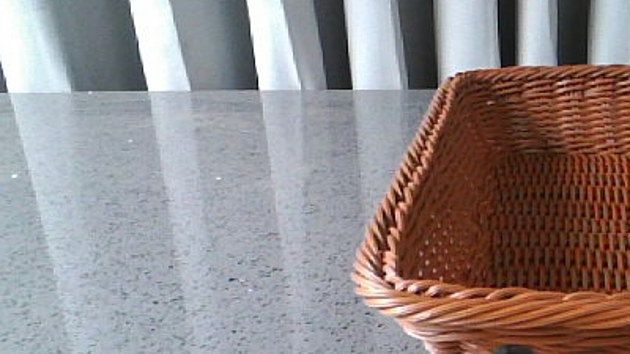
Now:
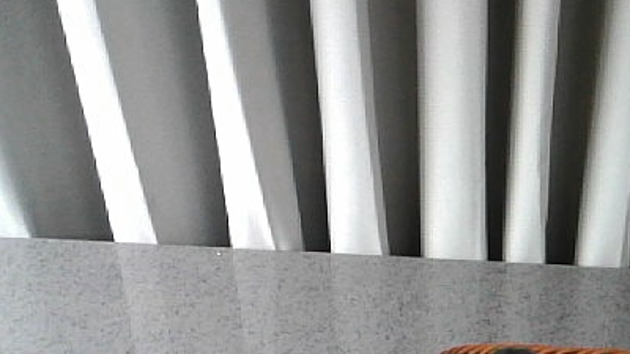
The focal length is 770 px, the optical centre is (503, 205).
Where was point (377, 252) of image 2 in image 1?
[397, 84]
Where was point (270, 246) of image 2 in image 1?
[296, 85]
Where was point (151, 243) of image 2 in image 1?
[184, 89]
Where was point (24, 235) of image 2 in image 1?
[65, 89]
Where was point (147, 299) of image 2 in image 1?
[182, 116]
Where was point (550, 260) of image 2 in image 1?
hidden
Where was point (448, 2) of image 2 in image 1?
out of view
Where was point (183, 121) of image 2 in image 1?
out of view
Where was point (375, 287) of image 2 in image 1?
[396, 104]
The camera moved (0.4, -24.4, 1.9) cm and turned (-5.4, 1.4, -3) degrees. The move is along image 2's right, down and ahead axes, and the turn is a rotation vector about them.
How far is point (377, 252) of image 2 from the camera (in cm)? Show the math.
Same point in image 1: (397, 84)
Lens distortion: small
Without the rotation = (397, 84) rotated by (5.4, -1.4, 3) degrees = (384, 2)
Parallax in y = 2 - 252 = -250 px
Pixels from centre = 2 - 205 = -203 px
Depth = (focal length * move down - pixels from centre * move ahead) / parallax = (770 * (-24.4) - (-203) * 1.9) / (-250) = (-18788 - (-385.7)) / (-250) = -18402.3 / (-250) = 73.6 cm
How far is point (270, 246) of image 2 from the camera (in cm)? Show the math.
Same point in image 1: (296, 85)
Lens distortion: small
Without the rotation = (296, 85) rotated by (5.4, -1.4, 3) degrees = (280, -3)
Parallax in y = -3 - 246 = -249 px
Pixels from centre = -3 - 205 = -208 px
Depth = (focal length * move down - pixels from centre * move ahead) / parallax = (770 * (-24.4) - (-208) * 1.9) / (-249) = (-18788 - (-395.2)) / (-249) = -18392.8 / (-249) = 73.9 cm
